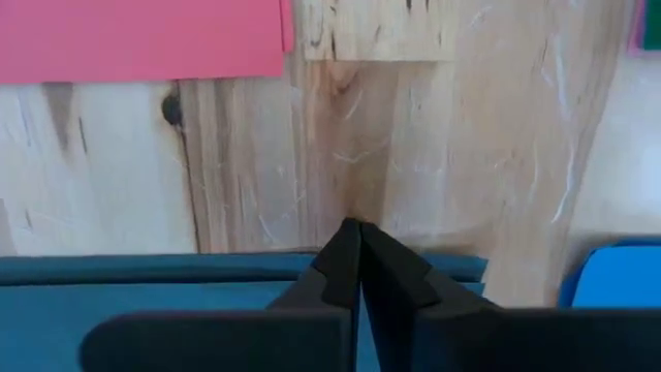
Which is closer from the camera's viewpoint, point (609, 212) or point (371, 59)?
point (371, 59)

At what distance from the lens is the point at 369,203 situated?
108 millimetres

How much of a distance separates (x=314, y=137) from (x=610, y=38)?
9.6 centimetres

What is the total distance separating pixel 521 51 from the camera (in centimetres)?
10.0

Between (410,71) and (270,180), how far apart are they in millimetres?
53

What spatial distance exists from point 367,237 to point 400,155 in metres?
0.03

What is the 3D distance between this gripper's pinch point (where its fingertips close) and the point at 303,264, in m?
0.02

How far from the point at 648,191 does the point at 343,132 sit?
113mm

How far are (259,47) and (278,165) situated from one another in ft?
0.11

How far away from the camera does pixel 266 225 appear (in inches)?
4.16

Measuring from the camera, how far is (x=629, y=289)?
0.409ft

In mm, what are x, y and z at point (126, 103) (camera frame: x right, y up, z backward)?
(-56, 23, -91)

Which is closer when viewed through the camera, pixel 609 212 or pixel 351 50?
pixel 351 50

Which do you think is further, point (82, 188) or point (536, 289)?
point (536, 289)

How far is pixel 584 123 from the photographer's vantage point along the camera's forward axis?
0.11 m

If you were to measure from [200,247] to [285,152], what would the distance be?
40mm

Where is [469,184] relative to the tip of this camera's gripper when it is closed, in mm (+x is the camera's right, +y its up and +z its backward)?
(36, 19, -1)

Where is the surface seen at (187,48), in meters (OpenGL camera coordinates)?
(-0.038, 0.037, -0.089)

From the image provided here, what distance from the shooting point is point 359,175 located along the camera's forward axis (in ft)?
0.34

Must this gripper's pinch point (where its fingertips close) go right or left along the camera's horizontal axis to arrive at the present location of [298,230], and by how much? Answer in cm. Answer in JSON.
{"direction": "left", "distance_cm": 2.0}

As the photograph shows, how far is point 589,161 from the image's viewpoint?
4.45 inches

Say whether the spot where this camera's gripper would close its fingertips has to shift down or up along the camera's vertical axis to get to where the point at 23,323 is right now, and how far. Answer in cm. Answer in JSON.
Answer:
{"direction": "down", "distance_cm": 2.6}

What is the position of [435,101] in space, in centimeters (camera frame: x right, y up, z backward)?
(3.2, 2.6, -10.1)

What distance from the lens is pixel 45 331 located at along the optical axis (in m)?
0.11

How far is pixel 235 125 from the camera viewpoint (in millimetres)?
96
